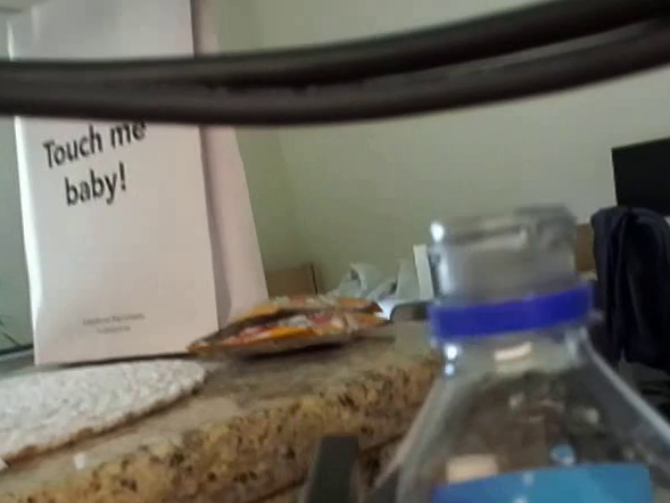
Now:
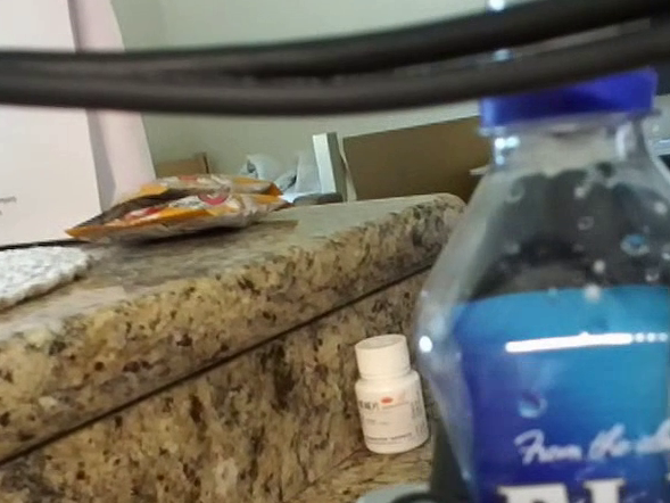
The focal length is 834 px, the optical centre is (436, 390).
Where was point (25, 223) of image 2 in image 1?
[151, 338]
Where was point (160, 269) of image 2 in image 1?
[270, 385]
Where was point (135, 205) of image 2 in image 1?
[249, 323]
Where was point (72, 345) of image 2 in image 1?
[189, 457]
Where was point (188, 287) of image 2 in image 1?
[294, 404]
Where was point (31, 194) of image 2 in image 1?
[157, 310]
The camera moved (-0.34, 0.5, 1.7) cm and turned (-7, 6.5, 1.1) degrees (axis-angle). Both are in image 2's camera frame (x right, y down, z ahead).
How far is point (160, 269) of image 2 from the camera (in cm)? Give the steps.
In image 1: (270, 385)
Lens distortion: small
Corrected for the turn = (270, 385) rotated by (7, -6.5, -1.1) degrees = (166, 285)
Parallax in y = 285 − 269 = 16 px
Pixels from centre = 285 − 390 = -105 px
Depth = (focal length × move down − pixels from centre × move ahead) ÷ parallax = (834 × 0.5 − (-105) × 1.7) ÷ 16 = (417 − (-178.5)) ÷ 16 = 595.5 ÷ 16 = 37.2 cm
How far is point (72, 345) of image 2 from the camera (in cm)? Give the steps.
In image 1: (189, 457)
Lens distortion: small
Corrected for the turn = (189, 457) rotated by (7, -6.5, -1.1) degrees = (83, 361)
Parallax in y = 361 − 345 = 16 px
Pixels from centre = 361 − 390 = -29 px
Depth = (focal length × move down − pixels from centre × move ahead) ÷ parallax = (834 × 0.5 − (-29) × 1.7) ÷ 16 = (417 − (-49.3)) ÷ 16 = 466.3 ÷ 16 = 29.1 cm
